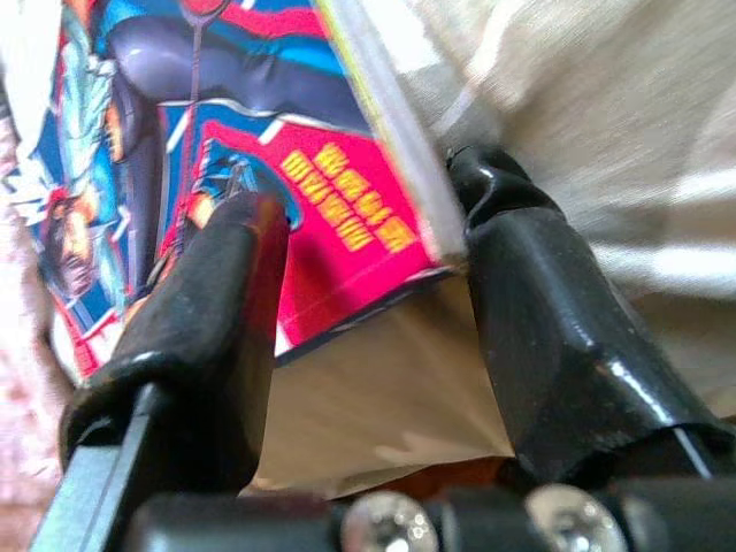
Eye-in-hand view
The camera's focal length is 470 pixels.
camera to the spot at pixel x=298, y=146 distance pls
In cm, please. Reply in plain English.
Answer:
The camera is separated from the spot at pixel x=298, y=146 by 10.9 cm.
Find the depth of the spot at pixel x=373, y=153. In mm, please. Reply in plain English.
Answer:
The spot at pixel x=373, y=153 lies at roughly 94 mm from the camera.
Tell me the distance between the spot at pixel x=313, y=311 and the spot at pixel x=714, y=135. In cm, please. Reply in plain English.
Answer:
A straight line from the spot at pixel x=313, y=311 to the spot at pixel x=714, y=135 would be 8.4 cm long.
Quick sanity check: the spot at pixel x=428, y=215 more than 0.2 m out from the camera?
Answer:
no
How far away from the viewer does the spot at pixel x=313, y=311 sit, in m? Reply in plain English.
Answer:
The estimated depth of the spot at pixel x=313, y=311 from the camera is 0.110 m.
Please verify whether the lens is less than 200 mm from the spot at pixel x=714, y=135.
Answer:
yes
